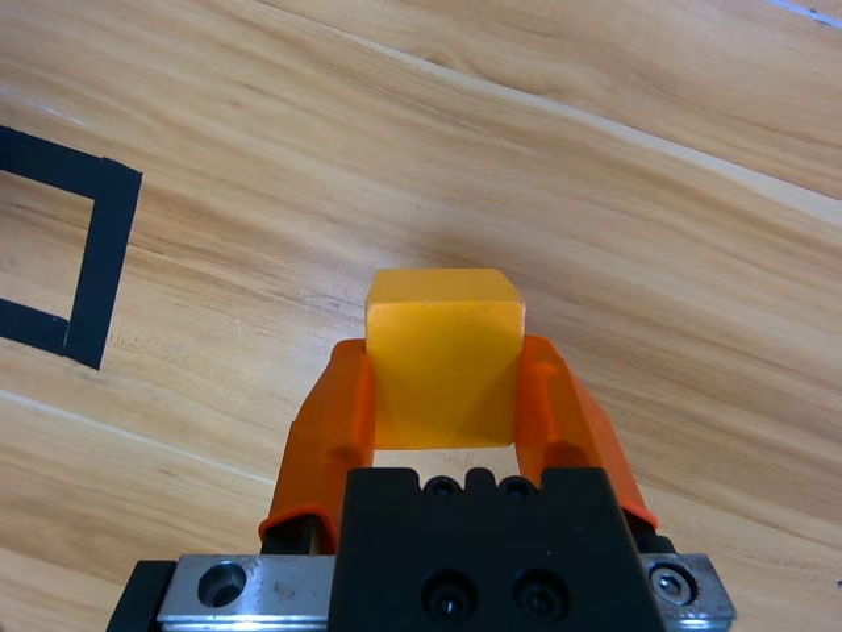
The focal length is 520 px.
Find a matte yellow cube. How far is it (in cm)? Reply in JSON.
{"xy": [442, 328], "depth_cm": 13.1}
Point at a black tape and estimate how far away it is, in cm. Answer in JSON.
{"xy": [42, 161], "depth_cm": 24.2}
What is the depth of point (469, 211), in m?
0.237
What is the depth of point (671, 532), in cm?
26.4
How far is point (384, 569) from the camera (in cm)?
6.8
